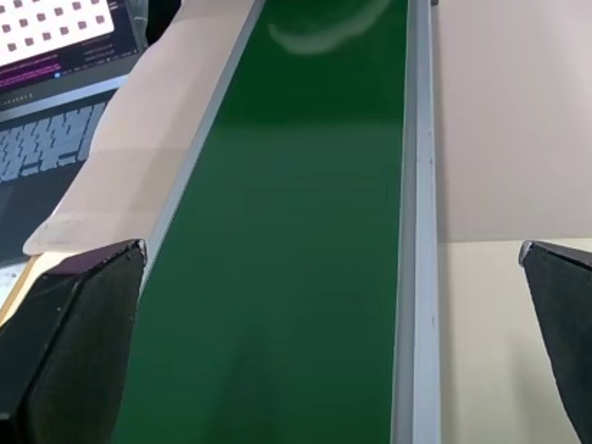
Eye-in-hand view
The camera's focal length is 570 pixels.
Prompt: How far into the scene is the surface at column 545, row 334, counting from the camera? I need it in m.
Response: 0.099 metres

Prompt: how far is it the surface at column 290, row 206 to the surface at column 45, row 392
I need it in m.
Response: 0.127 metres

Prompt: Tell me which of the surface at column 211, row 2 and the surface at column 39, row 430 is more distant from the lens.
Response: the surface at column 211, row 2

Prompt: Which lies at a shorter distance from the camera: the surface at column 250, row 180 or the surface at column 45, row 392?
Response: the surface at column 45, row 392

